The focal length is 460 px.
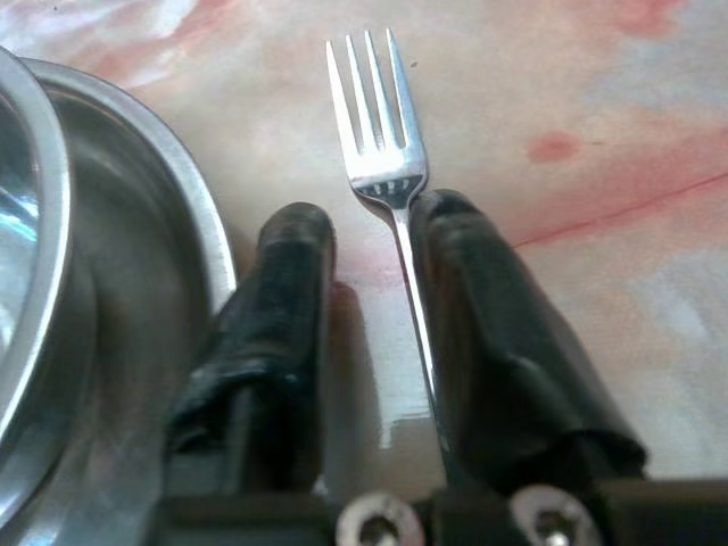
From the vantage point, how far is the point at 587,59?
13.3cm

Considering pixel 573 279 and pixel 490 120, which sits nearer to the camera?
pixel 573 279

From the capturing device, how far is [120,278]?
116 mm

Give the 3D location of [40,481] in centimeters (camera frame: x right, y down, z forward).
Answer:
(-6.4, 4.3, 9.2)

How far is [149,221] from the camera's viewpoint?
116mm

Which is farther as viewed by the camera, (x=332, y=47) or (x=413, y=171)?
(x=332, y=47)

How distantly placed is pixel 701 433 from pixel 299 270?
0.278 ft

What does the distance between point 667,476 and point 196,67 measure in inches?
6.93

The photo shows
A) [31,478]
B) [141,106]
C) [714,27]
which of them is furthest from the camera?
[714,27]

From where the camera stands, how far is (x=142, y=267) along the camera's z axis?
11.6 centimetres

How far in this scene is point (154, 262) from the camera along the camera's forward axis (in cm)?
11.5

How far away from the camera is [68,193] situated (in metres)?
0.074

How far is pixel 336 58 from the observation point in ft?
0.485

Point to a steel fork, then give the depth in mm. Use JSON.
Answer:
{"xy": [387, 158], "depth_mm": 125}

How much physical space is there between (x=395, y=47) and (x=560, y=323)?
4.26 inches

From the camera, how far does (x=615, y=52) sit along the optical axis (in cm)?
13.3

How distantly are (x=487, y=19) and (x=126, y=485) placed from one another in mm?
161

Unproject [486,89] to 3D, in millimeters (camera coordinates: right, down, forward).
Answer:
(37, -52, 132)
